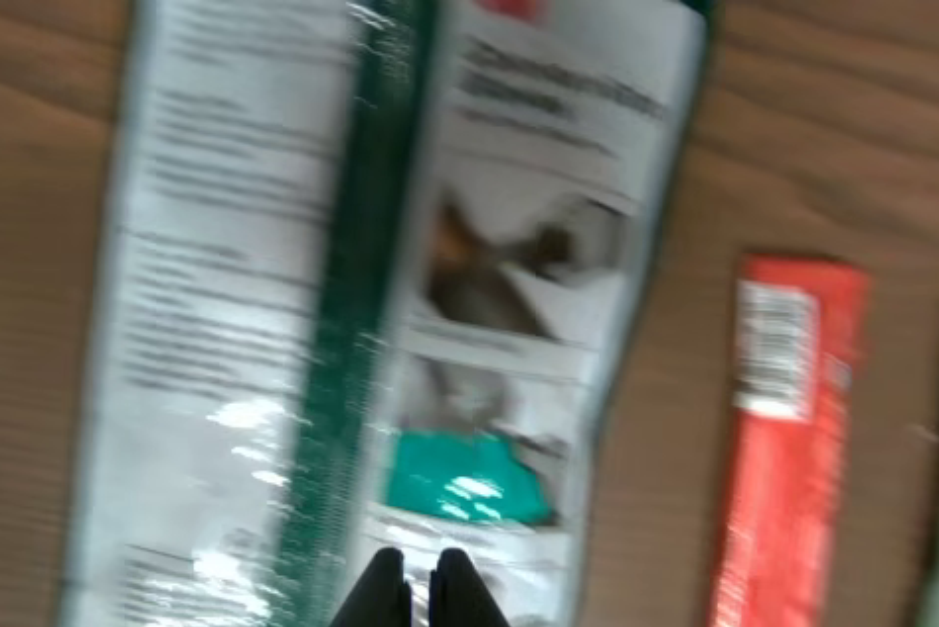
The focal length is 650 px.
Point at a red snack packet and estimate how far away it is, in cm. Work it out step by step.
Pixel: (801, 295)
Endpoints: (735, 482), (837, 493)
Size in the image = √((837 - 735)² + (493 - 482)²) = 103 px
Physical size ≈ 2.9 cm
Distance = focal length · physical size / size in the image = 650 · 2.9 / 103 = 18.3 cm
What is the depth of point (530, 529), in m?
0.17
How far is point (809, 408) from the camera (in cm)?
17.2
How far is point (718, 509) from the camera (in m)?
0.18
